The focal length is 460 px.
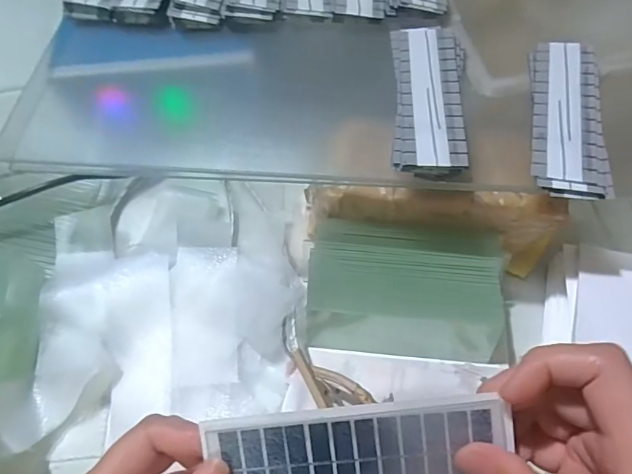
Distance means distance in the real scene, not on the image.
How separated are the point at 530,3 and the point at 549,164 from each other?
7.39 inches

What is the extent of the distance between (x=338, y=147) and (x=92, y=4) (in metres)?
0.219

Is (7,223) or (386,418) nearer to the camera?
(386,418)

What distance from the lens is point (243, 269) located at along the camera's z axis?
1.136 feet

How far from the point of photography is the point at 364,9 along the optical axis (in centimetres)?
35.0

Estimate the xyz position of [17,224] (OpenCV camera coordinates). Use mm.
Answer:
(-240, -10, 372)

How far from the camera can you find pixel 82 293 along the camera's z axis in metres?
0.330

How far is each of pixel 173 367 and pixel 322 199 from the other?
6.25 inches

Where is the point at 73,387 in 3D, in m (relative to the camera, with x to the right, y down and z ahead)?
(-0.162, 0.101, 0.308)

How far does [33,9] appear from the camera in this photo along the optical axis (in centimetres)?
55.2

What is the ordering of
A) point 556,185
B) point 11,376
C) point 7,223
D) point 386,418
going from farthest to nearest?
point 7,223
point 11,376
point 556,185
point 386,418

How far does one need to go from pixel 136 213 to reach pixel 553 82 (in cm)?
33.7

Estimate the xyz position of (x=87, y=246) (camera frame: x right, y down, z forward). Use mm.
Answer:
(-181, 8, 366)

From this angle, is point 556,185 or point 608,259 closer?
point 556,185

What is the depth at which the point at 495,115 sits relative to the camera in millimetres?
324

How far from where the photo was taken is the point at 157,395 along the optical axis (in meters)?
0.312

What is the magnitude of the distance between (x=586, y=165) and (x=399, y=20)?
17.9 centimetres

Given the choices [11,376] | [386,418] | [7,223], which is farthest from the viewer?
[7,223]

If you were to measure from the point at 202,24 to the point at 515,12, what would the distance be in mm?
261

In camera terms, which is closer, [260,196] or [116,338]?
[116,338]

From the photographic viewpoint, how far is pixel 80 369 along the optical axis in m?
0.310

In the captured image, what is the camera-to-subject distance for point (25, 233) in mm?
371

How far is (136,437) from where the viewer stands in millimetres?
216
